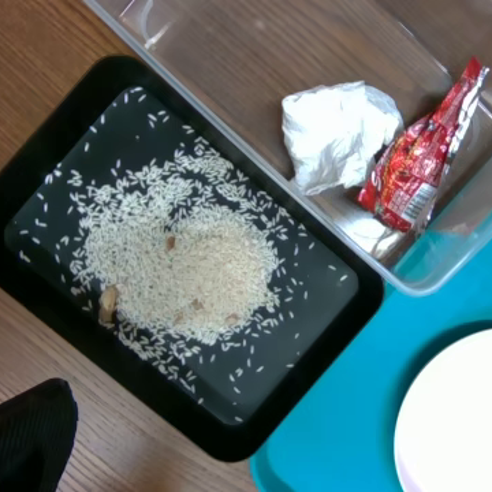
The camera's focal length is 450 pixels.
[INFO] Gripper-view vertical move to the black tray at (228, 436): Down.
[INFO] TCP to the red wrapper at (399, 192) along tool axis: 252 mm.
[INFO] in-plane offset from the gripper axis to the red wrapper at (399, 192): Right 83 mm, down 39 mm.
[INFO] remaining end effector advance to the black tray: 183 mm.
